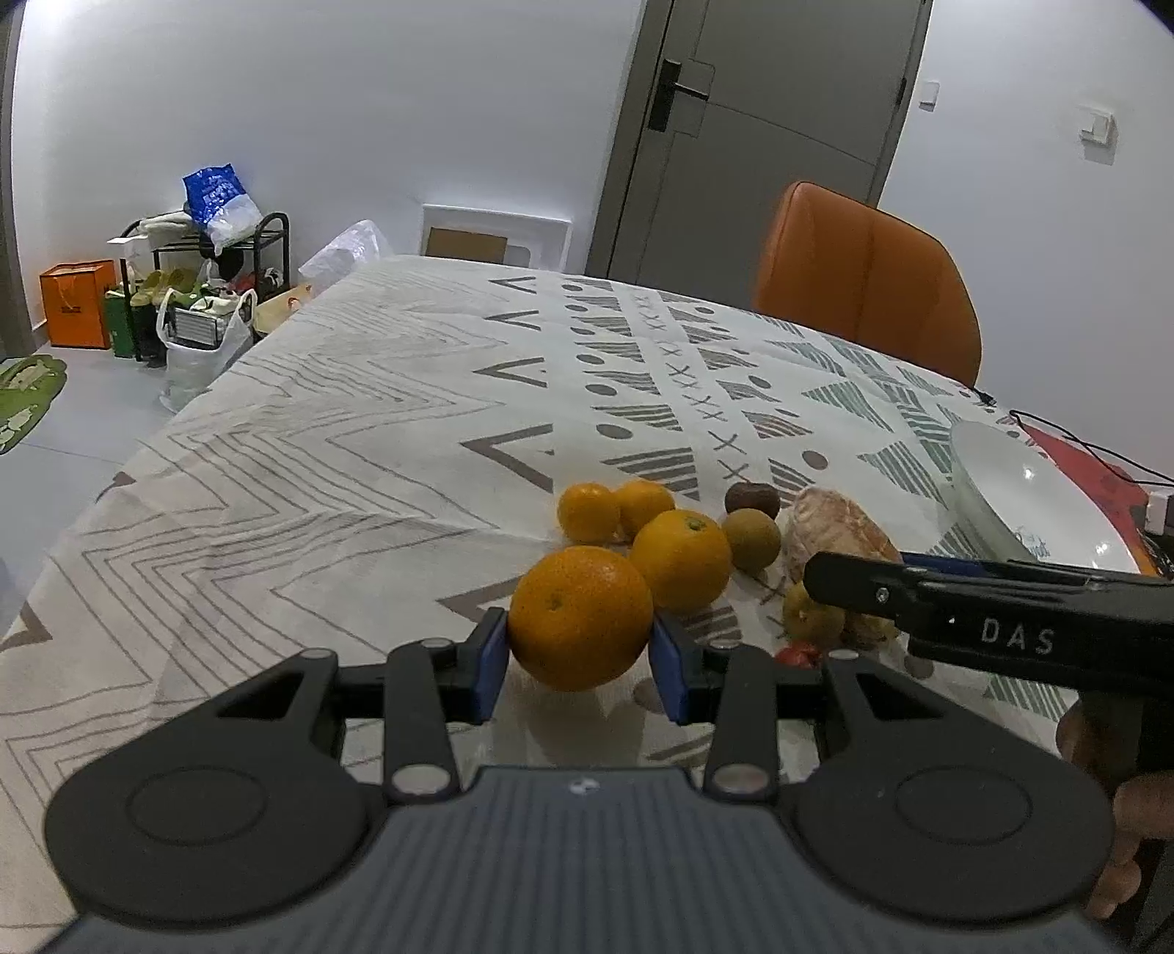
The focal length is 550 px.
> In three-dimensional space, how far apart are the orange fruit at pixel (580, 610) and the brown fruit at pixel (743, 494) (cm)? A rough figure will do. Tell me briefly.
13 centimeters
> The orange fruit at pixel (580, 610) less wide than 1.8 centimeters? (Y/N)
N
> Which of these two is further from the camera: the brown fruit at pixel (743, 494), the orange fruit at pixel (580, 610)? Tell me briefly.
the brown fruit
